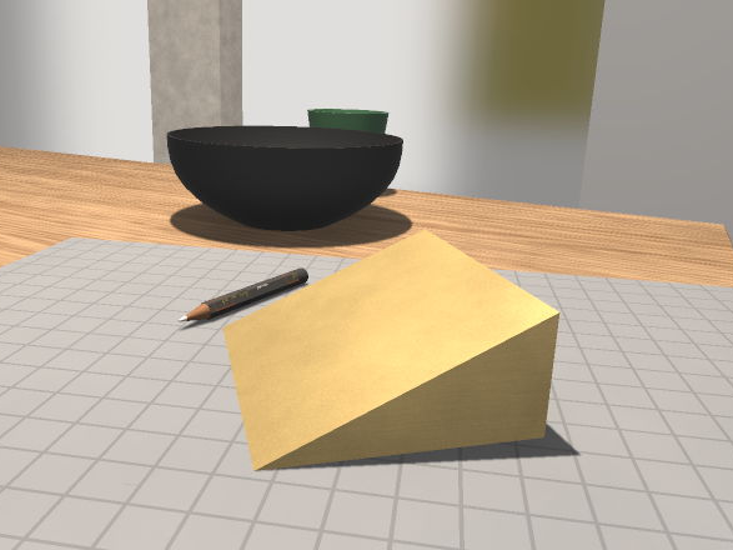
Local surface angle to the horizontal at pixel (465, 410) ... 90 degrees
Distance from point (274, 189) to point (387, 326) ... 8.4 inches
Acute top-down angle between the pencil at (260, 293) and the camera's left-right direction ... 58 degrees
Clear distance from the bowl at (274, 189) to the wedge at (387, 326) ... 5.3 inches
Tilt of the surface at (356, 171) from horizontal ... 79 degrees
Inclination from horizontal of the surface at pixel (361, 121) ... 82 degrees
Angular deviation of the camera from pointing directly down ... 73 degrees
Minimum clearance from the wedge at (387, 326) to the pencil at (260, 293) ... 0.4 inches
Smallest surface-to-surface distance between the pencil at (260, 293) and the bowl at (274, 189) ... 3.3 inches
